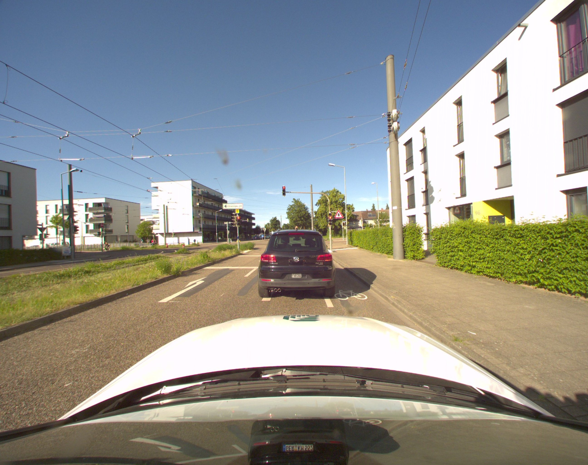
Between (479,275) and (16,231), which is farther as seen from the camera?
(16,231)

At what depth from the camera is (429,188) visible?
1437 cm

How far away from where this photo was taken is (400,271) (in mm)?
7620

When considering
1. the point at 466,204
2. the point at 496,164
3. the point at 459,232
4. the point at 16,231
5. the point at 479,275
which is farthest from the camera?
the point at 16,231

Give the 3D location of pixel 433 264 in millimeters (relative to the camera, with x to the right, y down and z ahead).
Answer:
(5345, 1291, 8690)

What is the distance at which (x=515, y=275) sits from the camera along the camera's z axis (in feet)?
18.1

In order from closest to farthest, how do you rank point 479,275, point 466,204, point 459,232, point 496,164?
point 479,275
point 459,232
point 496,164
point 466,204

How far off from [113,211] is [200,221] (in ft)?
81.9

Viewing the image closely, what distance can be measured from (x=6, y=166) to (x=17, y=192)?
2299 mm

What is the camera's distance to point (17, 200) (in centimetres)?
2057

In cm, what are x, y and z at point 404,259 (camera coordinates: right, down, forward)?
(504, 133, 1041)

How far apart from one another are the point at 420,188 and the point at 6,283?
21.6m

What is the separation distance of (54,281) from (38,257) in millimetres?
16783

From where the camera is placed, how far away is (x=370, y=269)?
8366 mm

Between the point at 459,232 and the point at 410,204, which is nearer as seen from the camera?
the point at 459,232

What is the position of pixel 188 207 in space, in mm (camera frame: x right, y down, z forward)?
(-28156, -5938, 56716)

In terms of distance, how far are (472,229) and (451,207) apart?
298 inches

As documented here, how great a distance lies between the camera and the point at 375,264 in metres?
9.47

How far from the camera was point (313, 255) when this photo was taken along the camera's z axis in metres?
4.79

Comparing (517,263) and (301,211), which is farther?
(301,211)

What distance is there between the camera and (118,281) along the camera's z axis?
7.05 meters

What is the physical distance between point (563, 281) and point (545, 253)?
23.6 inches

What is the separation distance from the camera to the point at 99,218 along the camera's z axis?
58196 millimetres
